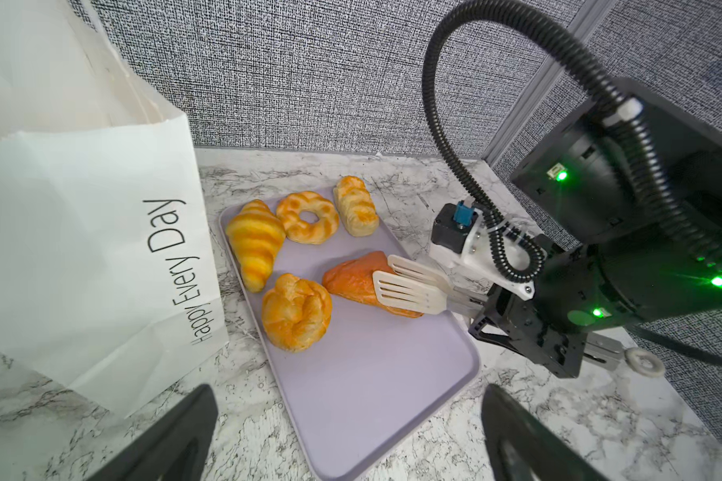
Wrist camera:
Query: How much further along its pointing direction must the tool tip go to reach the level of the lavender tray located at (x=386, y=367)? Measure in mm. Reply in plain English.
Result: Looking down the gripper's axis, the fingertips are behind the lavender tray located at (x=386, y=367) by 188 millimetres.
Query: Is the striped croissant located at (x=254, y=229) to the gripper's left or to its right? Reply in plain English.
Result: To center on the striped croissant located at (x=254, y=229), the arm must translate left.
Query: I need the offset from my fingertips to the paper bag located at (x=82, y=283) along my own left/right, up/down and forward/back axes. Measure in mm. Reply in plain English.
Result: Seen from the gripper's frame, the fingertips reach the paper bag located at (x=82, y=283) by moving 145 millimetres left, 2 millimetres up and 66 millimetres forward.
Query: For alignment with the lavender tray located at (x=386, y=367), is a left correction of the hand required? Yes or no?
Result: No.
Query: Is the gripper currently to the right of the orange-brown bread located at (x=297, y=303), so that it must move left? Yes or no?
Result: Yes.
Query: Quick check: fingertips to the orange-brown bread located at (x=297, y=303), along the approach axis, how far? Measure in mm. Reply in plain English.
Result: Projected onto the approach axis, the distance from the fingertips to the orange-brown bread located at (x=297, y=303) comes to 206 millimetres.
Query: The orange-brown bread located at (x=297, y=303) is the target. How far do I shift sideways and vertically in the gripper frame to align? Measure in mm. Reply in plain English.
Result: The alignment correction needed for the orange-brown bread located at (x=297, y=303) in the gripper frame is 55 millimetres left and 122 millimetres down.
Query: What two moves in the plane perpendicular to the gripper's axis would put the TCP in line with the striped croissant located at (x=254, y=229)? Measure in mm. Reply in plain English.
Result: Aligning the claw with the striped croissant located at (x=254, y=229) in the tool frame takes 122 millimetres left and 64 millimetres down.
